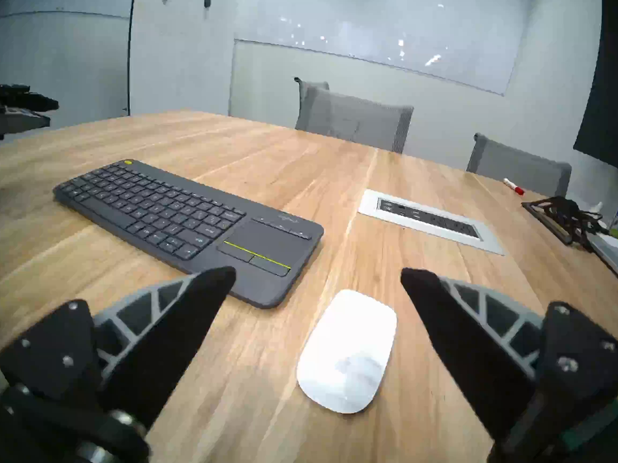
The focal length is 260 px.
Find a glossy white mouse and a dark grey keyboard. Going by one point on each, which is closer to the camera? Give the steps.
Glossy white mouse: pixel (348, 349), depth ≈ 17.7 cm
Dark grey keyboard: pixel (187, 220), depth ≈ 28.1 cm
Comparison: 17.7 < 28.1
Answer: glossy white mouse
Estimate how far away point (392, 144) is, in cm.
102.9
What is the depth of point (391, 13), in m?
2.228
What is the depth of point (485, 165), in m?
0.958
